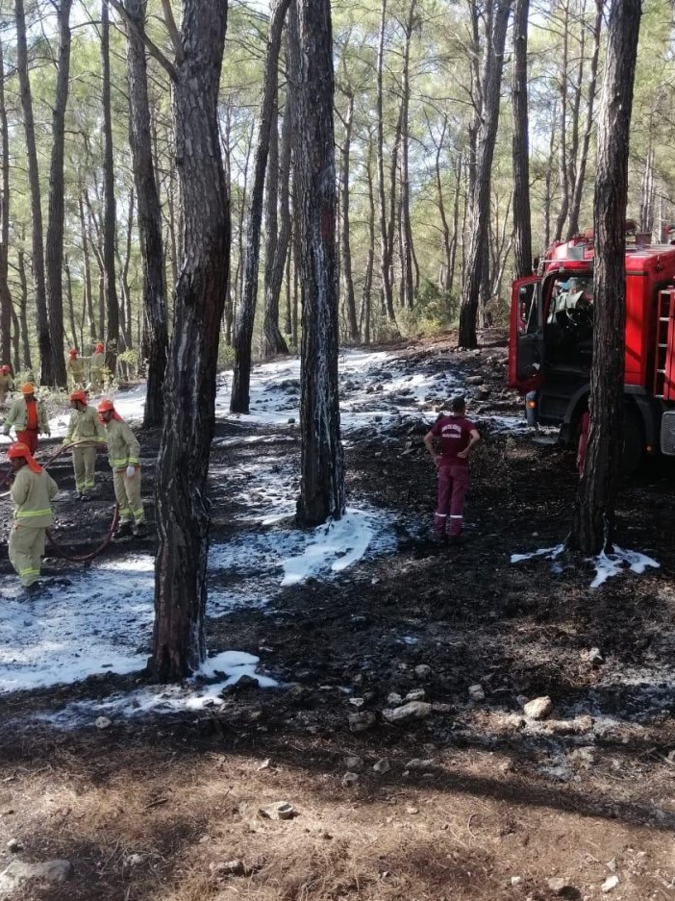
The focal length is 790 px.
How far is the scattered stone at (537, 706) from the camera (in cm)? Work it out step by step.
Edges: (523, 708), (551, 708)
True size ≈ 17.9 cm
Size in the image = 551 - 523 = 28 px
Distance = focal length * true size / size in the image = 790 * 17.9 / 28 = 505.0 cm
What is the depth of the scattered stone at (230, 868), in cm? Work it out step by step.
Edges: (210, 867), (245, 867)
True size ≈ 15.3 cm
Size in the image = 245 - 210 = 35 px
Distance = focal length * true size / size in the image = 790 * 15.3 / 35 = 345.3 cm
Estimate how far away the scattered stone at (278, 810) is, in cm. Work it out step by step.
Edges: (259, 810), (297, 811)
True size ≈ 18.5 cm
Size in the image = sqrt((297 - 259)^2 + (811 - 810)^2) = 38 px
Distance = focal length * true size / size in the image = 790 * 18.5 / 38 = 384.6 cm
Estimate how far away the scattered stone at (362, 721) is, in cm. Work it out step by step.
Edges: (347, 721), (376, 721)
True size ≈ 17.4 cm
Size in the image = 376 - 347 = 29 px
Distance = focal length * true size / size in the image = 790 * 17.4 / 29 = 474.0 cm
